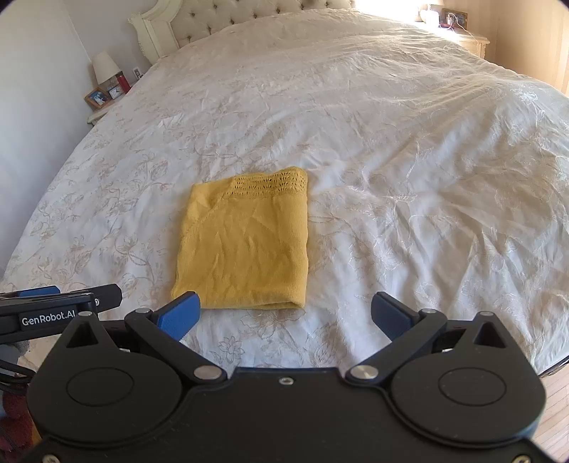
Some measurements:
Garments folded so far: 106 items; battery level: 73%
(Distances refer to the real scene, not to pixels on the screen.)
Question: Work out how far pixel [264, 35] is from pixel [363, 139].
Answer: approx 114.0cm

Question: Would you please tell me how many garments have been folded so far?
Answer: So far, 106 garments have been folded.

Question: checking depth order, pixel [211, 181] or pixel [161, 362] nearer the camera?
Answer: Pretty sure it's pixel [161, 362].

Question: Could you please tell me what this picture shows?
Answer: A black gripper is held over a bed with white patterned bedding, on which a yellow piece of fabric with a ribbed edge is lying.

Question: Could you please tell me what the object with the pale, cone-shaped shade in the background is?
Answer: A lamp

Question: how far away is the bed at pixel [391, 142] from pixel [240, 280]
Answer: roughly 37.4cm

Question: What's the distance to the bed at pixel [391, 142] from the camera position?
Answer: Roughly 46.2cm.

